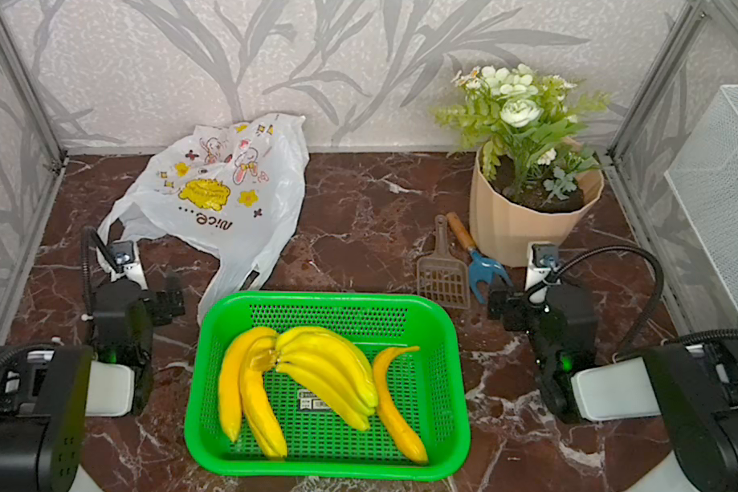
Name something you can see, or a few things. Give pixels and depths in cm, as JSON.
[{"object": "artificial white flower plant", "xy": [522, 121], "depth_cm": 86.0}]
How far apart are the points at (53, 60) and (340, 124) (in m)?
0.56
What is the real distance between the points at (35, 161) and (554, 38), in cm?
104.0
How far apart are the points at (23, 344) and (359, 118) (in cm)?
74.2
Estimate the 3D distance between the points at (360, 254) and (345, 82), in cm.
33.5
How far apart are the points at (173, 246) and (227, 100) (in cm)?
31.5
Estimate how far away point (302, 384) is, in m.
0.88
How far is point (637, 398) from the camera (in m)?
0.59
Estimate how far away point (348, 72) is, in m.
1.13
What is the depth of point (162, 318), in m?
0.88
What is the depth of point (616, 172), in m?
1.24
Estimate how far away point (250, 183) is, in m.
1.11
